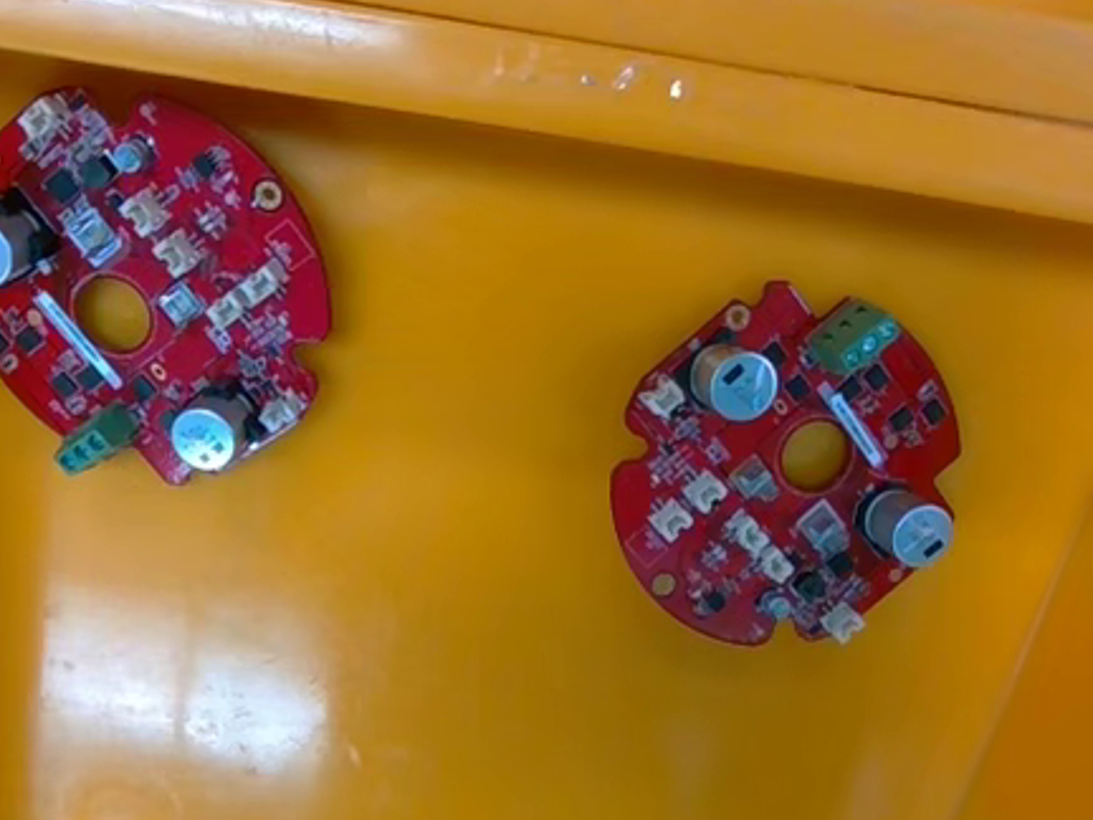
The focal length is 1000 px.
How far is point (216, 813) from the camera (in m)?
0.302
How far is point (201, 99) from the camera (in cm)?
22.0
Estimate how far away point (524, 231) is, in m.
0.237
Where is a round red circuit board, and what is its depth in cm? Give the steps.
Position in the image: (717, 527)
Edges: (650, 595), (922, 348)
Apparent span = sqrt((922 - 650)^2 + (595 - 348)^2) = 367 px
Real span ≈ 9.1 cm
Distance from the camera = focal length * real span / apparent span = 1000 * 9.1 / 367 = 24.8 cm
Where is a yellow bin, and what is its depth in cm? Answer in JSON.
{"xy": [540, 44], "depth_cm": 16.2}
